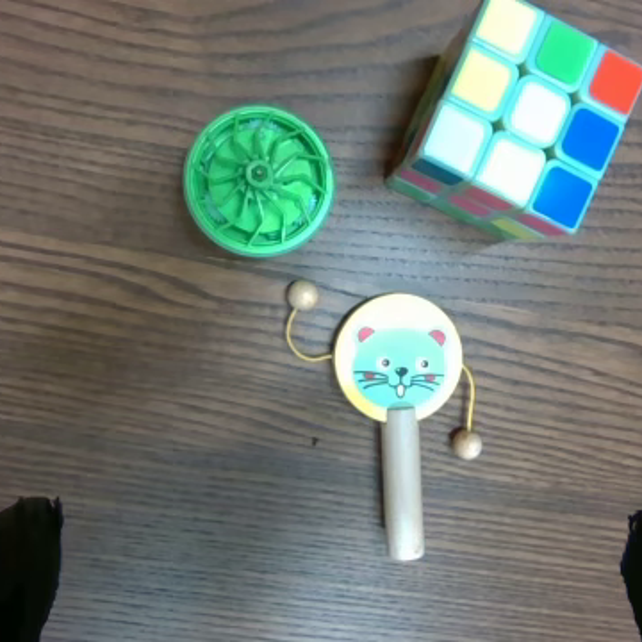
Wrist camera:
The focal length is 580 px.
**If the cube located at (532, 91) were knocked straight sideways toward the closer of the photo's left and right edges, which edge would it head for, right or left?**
right

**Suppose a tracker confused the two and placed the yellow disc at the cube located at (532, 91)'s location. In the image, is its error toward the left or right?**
right

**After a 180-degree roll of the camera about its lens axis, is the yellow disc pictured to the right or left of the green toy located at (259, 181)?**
left

